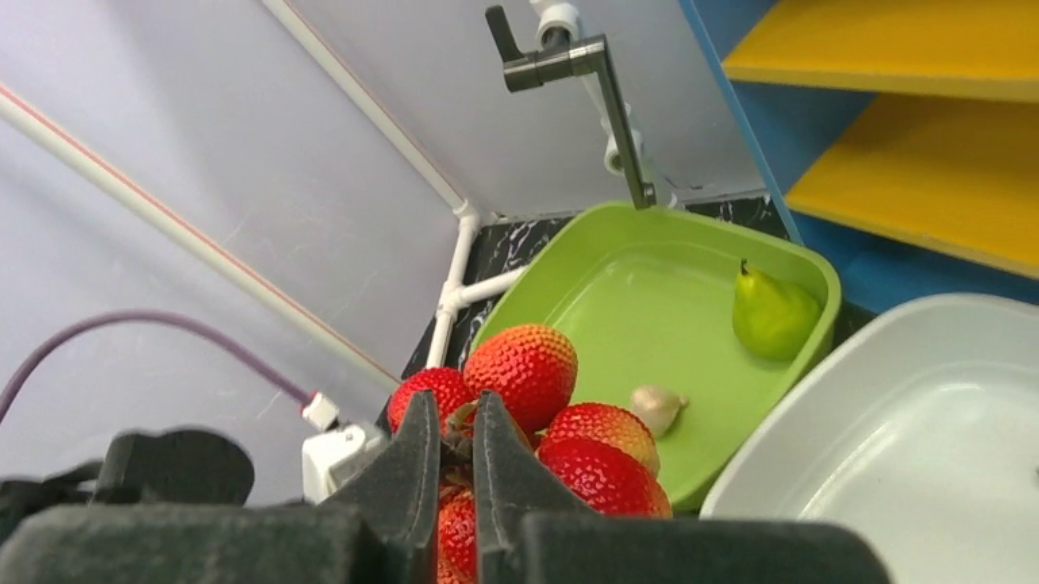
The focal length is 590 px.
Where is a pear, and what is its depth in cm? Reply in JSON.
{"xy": [774, 304], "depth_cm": 50.0}
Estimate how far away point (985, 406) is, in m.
0.421
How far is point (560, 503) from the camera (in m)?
0.081
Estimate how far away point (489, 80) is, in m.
0.755
